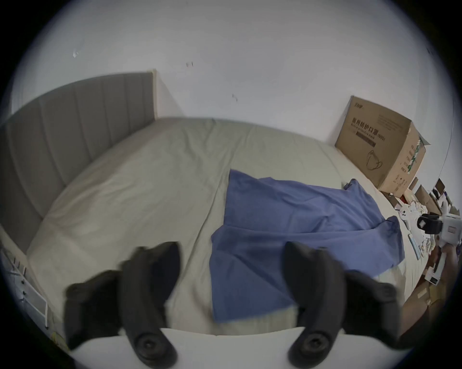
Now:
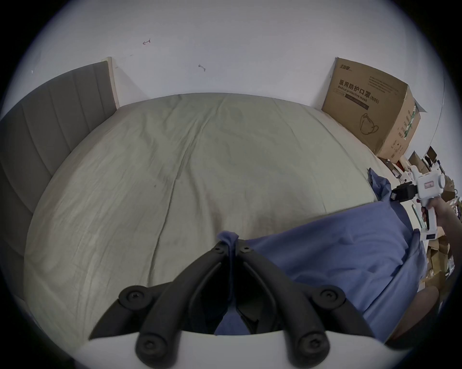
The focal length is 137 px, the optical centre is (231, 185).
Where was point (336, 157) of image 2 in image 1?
[335, 188]
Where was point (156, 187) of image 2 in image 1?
[203, 190]
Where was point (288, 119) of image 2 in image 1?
[301, 154]
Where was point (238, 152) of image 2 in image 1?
[260, 177]
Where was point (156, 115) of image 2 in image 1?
[196, 135]
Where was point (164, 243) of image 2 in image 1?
[209, 225]
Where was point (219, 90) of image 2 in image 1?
[247, 120]
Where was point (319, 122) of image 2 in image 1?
[328, 157]
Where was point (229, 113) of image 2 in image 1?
[255, 145]
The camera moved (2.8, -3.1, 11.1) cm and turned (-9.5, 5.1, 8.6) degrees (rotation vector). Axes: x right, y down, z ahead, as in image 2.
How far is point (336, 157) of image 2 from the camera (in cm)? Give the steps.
In image 1: (335, 188)
Lens distortion: too large to triangulate
Depth by eye ≈ 32.7 cm
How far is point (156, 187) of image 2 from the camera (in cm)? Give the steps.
In image 1: (203, 190)
Lens distortion: too large to triangulate
Depth by eye ≈ 20.8 cm
